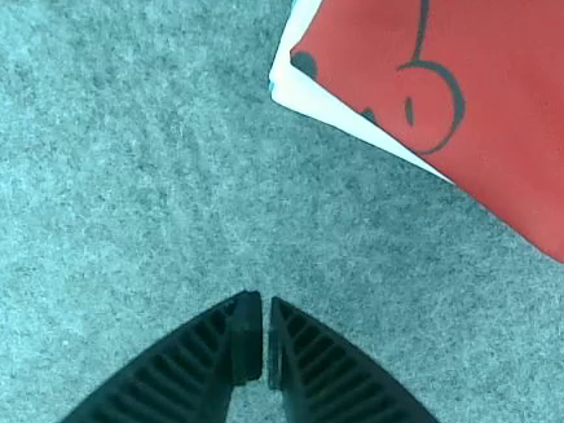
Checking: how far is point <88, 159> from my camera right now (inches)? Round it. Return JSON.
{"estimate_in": 8}
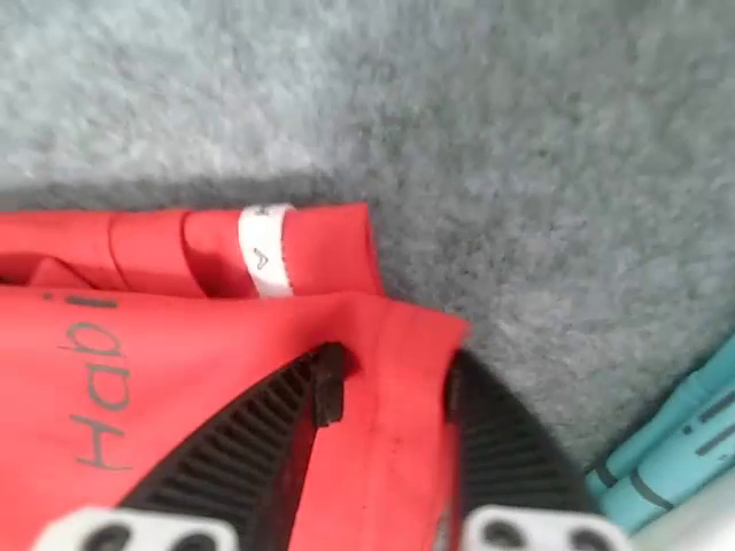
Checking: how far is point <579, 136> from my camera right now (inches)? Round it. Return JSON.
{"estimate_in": 5}
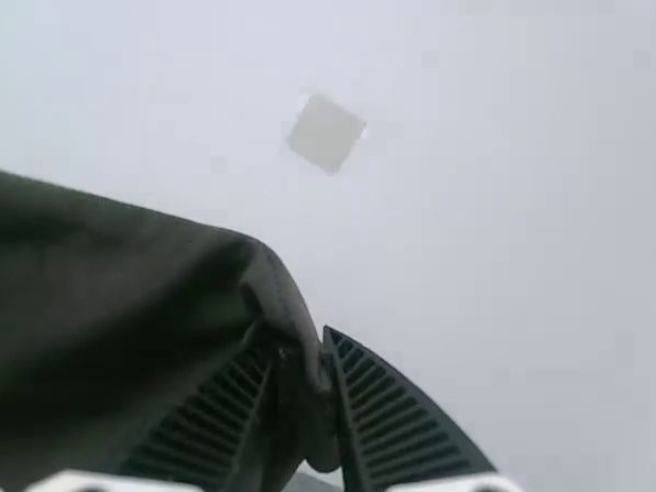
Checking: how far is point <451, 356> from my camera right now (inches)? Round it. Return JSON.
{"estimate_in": 21}
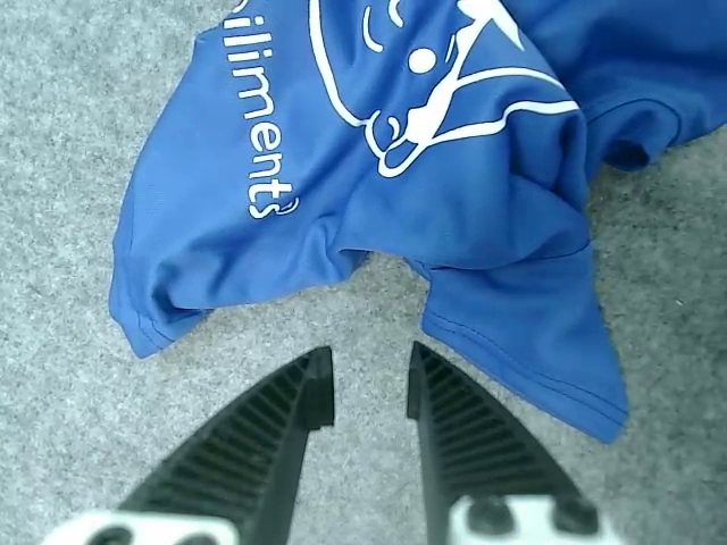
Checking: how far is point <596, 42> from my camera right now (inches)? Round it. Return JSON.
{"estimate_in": 8}
